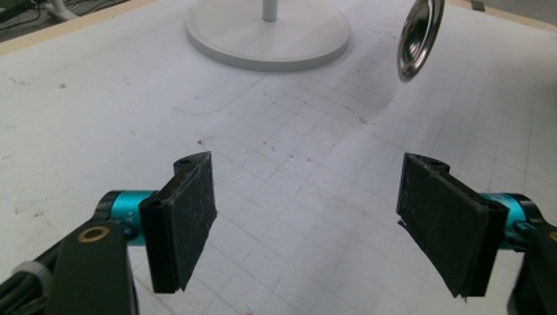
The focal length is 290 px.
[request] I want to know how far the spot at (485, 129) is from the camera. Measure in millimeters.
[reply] 268
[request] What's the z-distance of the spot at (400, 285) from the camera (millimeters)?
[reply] 168
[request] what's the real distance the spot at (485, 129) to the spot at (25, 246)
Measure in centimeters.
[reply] 36.9
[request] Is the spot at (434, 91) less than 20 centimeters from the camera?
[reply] nope
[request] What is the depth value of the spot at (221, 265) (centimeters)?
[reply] 16.8
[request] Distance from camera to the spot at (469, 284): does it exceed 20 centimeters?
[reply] nope
